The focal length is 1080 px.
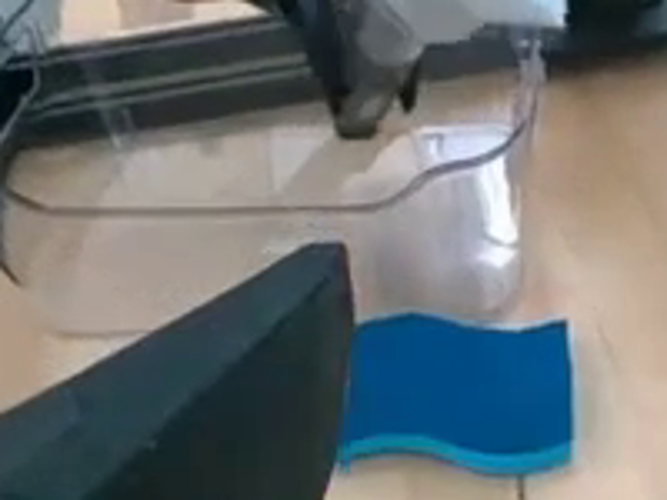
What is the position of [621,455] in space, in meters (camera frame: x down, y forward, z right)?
(0.083, 0.432, 0.116)

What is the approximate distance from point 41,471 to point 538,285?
1.490 ft

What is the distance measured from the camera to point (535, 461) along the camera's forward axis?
433 millimetres

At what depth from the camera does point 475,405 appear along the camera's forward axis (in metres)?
0.45

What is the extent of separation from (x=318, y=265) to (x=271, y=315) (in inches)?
0.47

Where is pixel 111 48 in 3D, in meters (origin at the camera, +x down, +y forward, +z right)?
(-0.119, 0.664, -0.125)

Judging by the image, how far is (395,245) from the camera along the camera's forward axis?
0.48 meters

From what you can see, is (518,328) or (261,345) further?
(518,328)

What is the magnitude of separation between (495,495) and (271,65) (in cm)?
31.1

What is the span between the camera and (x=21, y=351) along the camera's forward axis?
1.795 ft

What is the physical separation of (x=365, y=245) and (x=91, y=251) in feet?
0.40

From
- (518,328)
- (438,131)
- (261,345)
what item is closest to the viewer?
(261,345)

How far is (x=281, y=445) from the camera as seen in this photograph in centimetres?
9.0

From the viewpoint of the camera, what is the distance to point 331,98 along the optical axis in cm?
46.1

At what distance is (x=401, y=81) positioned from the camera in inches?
17.96

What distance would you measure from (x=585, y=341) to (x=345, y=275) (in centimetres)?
39.4

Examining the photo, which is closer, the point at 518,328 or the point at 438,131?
the point at 518,328

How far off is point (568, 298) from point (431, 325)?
0.07 meters

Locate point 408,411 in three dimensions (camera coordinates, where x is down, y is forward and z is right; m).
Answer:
(0.066, 0.457, 0.033)

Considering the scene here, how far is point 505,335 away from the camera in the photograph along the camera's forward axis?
475 mm

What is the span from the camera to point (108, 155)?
0.64 metres

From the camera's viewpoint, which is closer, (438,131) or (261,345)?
(261,345)

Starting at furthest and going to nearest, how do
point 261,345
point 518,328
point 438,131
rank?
point 438,131, point 518,328, point 261,345
